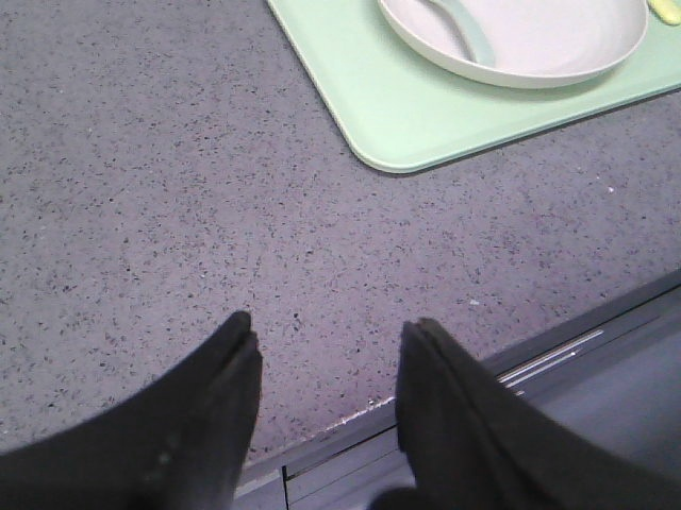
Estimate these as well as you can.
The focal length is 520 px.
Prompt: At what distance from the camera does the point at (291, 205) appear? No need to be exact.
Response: The camera is 13 inches from the point at (291, 205).

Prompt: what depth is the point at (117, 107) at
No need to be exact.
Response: It's 14 inches away.

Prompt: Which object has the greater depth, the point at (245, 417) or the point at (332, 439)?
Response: That would be the point at (332, 439).

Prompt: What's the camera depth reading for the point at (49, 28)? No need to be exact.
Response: Roughly 16 inches from the viewpoint.

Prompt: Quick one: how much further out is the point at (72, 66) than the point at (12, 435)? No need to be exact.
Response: That's about 5 inches.

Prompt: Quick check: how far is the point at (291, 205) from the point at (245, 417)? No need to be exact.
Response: Looks like 9 inches.

